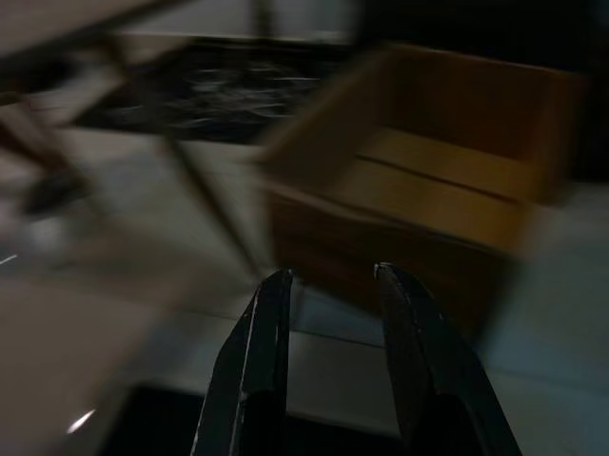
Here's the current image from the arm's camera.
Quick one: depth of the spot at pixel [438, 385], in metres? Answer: I'd estimate 0.067 m.
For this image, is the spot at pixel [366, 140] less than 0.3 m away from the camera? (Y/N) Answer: N
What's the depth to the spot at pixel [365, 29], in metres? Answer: Looks like 0.825 m.
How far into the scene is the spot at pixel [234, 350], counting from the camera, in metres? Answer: Close to 0.077 m.
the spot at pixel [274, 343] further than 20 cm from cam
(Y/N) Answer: N
